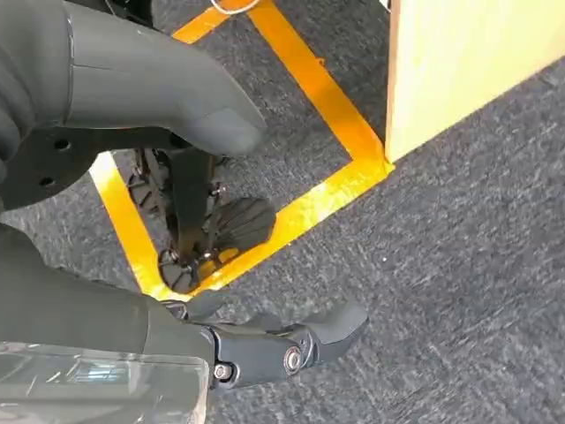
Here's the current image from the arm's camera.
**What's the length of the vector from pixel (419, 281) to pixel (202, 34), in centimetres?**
Approximately 73 centimetres.

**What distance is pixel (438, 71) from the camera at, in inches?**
Approximately 20 inches.

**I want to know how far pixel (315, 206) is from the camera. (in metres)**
Approximately 0.72 metres.

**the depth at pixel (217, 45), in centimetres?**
Approximately 88 centimetres.

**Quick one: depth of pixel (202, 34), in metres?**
Approximately 0.90 metres.

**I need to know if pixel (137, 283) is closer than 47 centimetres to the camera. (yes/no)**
No.

